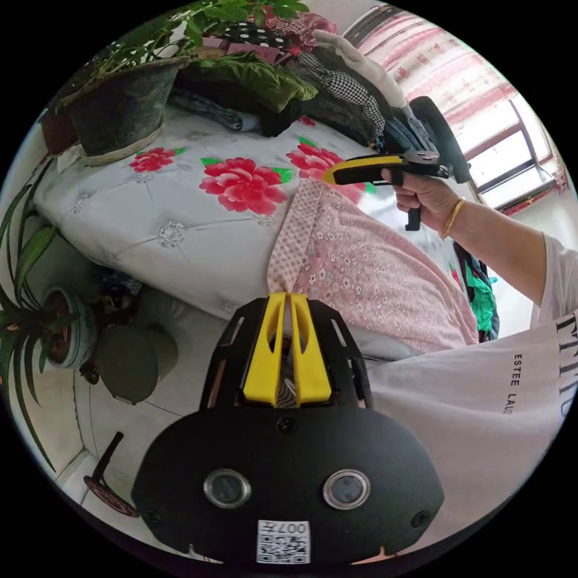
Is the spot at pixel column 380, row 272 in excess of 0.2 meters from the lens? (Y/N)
Y
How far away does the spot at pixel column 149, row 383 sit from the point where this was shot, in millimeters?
Somewhere near 371 millimeters.
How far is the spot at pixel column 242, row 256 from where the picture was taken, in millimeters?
I'd say 186 millimeters.
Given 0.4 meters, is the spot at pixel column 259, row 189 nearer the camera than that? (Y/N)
Y
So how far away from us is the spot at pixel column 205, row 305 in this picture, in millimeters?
About 204 millimeters.
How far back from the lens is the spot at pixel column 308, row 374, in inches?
Maybe 2.7 inches.
